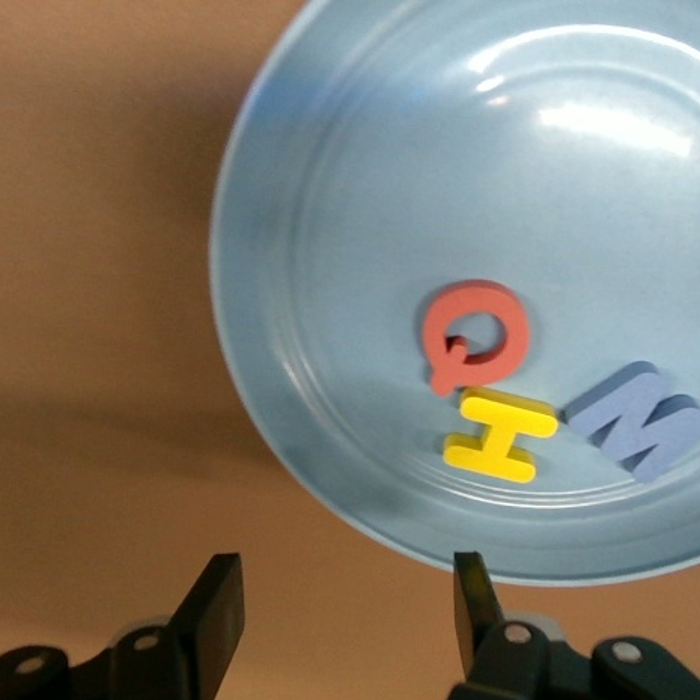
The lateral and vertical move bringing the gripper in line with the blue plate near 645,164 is 8.2 cm to the right and 11.4 cm up.
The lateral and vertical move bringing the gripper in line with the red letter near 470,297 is 3.6 cm to the right and 7.8 cm up.
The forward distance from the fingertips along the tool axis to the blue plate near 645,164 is 0.7 cm.
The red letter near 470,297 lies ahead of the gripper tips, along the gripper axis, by 1.6 cm.
